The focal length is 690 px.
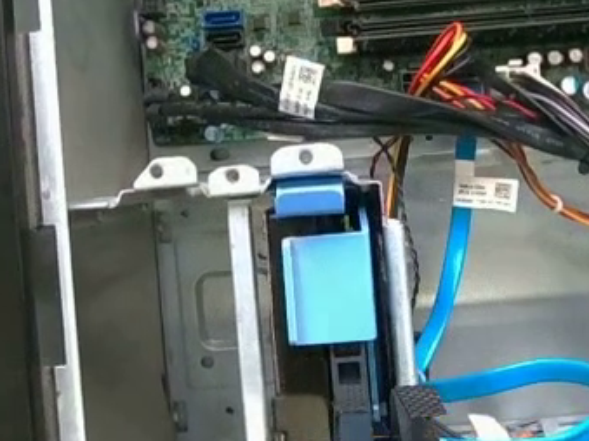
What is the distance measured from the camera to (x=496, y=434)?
17.9cm

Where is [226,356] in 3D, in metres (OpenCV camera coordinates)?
(-0.031, 0.062, 0.329)

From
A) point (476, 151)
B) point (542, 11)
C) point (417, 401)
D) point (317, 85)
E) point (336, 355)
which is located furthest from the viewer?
point (542, 11)

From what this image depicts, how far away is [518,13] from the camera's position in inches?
11.27

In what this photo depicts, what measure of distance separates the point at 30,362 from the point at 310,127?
123mm

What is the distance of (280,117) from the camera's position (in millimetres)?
244

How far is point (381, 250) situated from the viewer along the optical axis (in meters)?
0.177

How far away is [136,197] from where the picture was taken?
174mm

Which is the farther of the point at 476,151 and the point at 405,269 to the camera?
the point at 476,151

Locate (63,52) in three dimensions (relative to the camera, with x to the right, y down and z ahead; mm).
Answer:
(-73, -53, 218)

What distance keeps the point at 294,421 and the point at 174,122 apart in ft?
0.528

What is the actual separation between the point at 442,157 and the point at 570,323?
0.098m

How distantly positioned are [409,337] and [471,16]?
0.167 meters

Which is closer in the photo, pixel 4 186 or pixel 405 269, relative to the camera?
pixel 4 186

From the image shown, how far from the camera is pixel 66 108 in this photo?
0.218 metres

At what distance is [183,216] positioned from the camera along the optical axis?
326 mm

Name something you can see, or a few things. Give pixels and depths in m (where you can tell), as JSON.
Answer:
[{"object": "light blue cable", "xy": [522, 372]}, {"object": "blue bracket", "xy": [329, 285], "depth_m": 0.169}]

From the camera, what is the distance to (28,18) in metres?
0.157
